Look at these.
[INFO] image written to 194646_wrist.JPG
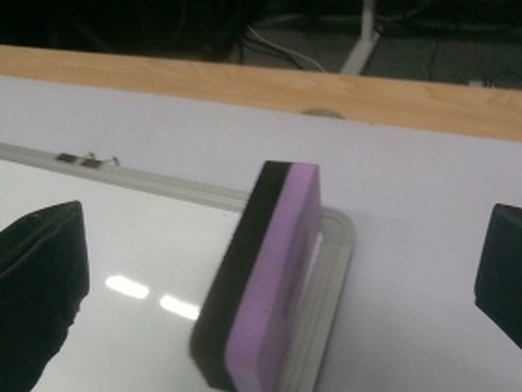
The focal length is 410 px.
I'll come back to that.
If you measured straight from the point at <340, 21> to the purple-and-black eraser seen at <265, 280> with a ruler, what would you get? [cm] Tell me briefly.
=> ~194.6cm
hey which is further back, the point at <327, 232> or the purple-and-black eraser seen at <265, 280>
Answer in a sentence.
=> The farther one is the point at <327, 232>.
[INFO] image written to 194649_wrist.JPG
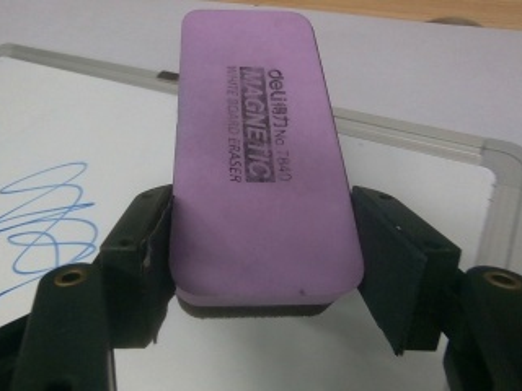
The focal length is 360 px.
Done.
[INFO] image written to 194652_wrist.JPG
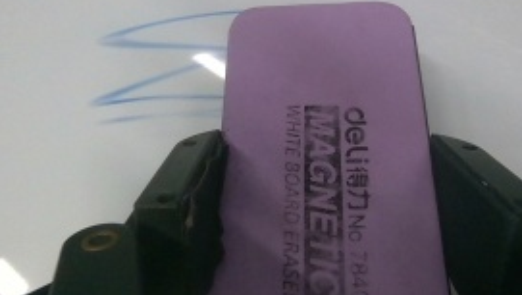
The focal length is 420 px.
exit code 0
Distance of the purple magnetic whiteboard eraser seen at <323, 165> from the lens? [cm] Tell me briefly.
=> 9.1cm.
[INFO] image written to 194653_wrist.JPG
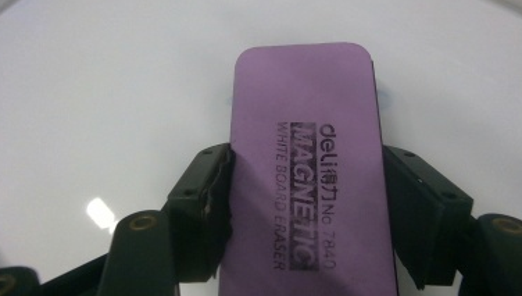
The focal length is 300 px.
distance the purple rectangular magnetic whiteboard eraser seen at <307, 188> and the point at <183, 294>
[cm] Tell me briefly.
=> Around 6.2cm.
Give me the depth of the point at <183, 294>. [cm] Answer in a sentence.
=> I'd estimate 10.8cm.
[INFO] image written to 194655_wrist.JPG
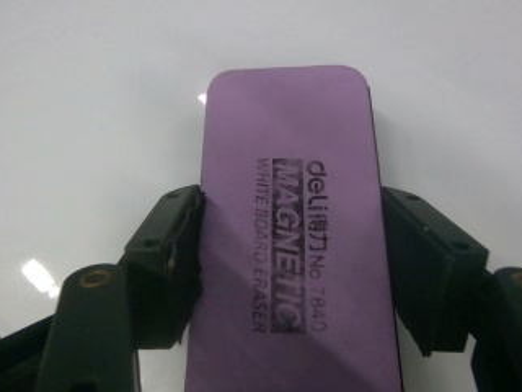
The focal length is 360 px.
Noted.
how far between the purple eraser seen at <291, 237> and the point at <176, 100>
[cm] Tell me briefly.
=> Looks like 8.8cm.
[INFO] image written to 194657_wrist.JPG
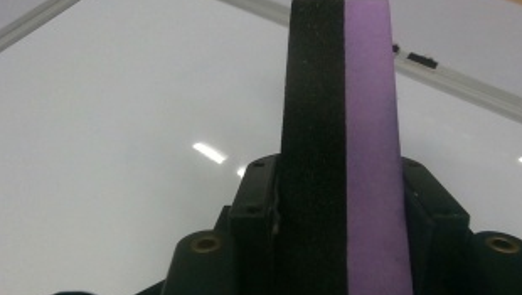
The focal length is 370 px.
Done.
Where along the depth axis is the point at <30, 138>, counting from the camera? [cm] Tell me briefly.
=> Roughly 21.5cm from the viewpoint.
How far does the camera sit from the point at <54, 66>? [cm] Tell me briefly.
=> Roughly 24.6cm from the viewpoint.
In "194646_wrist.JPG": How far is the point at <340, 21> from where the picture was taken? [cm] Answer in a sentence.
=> It's 188.3cm away.
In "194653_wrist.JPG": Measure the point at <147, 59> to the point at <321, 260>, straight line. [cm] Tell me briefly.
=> Just about 13.1cm.
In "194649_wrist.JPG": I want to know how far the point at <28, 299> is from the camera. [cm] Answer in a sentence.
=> Its depth is about 18.2cm.
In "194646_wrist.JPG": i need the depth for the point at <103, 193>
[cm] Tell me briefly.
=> Depth: 28.3cm.
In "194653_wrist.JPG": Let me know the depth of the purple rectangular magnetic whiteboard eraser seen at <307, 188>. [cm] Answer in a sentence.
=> It's about 8.7cm away.
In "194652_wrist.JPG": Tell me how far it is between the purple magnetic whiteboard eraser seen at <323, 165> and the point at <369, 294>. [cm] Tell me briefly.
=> Approximately 2.8cm.
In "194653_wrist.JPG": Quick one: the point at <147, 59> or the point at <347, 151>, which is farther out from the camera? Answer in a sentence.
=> It would be the point at <147, 59>.
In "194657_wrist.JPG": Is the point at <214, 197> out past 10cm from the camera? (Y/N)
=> Y
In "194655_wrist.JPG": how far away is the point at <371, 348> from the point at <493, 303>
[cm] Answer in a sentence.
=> My estimate is 2.7cm.
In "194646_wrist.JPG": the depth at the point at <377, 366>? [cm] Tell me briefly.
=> About 19.4cm from the camera.
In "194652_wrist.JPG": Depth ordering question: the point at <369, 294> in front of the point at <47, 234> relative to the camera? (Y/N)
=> Y
